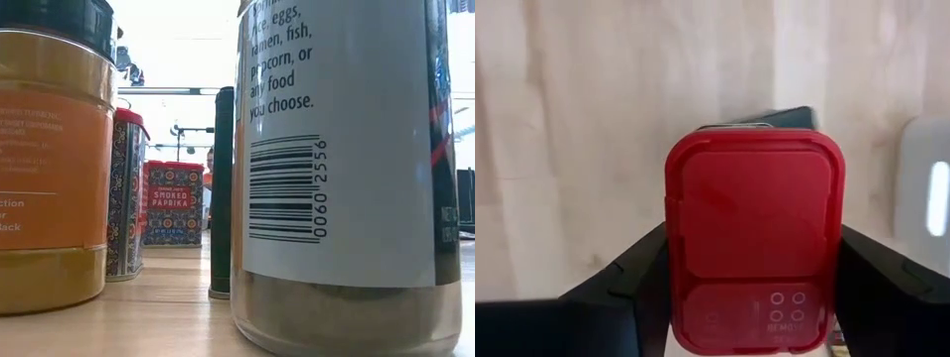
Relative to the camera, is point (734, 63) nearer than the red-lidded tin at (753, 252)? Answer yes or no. no
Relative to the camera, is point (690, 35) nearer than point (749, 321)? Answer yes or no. no
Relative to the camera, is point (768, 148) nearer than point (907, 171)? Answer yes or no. yes
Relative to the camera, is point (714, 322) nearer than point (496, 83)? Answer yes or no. yes
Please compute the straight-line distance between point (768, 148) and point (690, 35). The distance from point (768, 148) to point (690, 35) is 217 mm.
